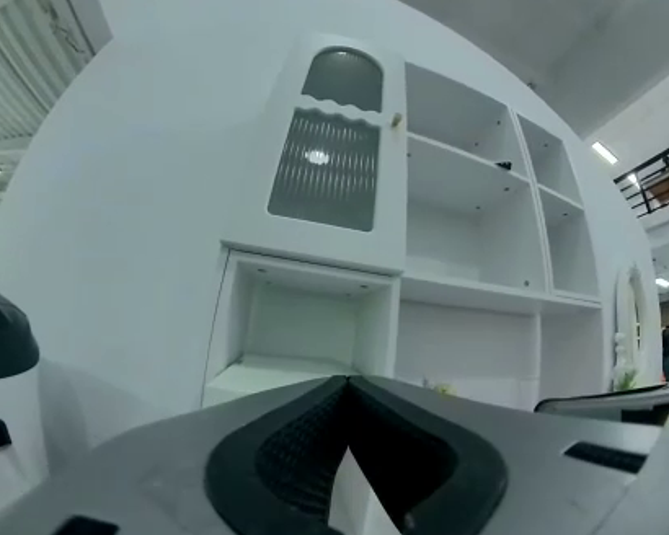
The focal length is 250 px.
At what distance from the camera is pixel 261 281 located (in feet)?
1.69

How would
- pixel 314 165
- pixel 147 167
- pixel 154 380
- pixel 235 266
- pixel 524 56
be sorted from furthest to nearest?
pixel 524 56
pixel 147 167
pixel 154 380
pixel 314 165
pixel 235 266

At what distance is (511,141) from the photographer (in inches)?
23.34

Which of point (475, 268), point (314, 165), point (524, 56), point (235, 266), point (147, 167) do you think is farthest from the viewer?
point (524, 56)

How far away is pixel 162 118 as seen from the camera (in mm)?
610

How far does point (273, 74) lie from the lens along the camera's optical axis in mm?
717

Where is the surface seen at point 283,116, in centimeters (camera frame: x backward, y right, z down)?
(-41.4, -9.8, -28.5)

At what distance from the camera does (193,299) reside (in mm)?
534

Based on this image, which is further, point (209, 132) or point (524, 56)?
point (524, 56)

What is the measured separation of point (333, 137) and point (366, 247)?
0.731 feet

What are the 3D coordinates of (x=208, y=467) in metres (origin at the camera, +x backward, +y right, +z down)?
(-0.044, -0.029, 0.046)

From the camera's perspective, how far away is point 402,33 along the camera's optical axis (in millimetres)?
968

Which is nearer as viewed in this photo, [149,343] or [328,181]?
[328,181]

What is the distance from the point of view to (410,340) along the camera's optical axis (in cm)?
62.4

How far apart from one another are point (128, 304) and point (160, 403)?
0.820 ft

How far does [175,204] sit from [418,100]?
77.8 cm

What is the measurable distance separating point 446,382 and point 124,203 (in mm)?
1009

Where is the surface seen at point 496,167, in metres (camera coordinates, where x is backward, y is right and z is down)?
(-0.513, 0.401, -0.246)

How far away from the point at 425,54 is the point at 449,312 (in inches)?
48.79

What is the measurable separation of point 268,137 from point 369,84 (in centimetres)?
28.9

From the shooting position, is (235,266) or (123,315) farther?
(123,315)

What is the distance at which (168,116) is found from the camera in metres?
0.61

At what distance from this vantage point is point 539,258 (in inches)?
19.21
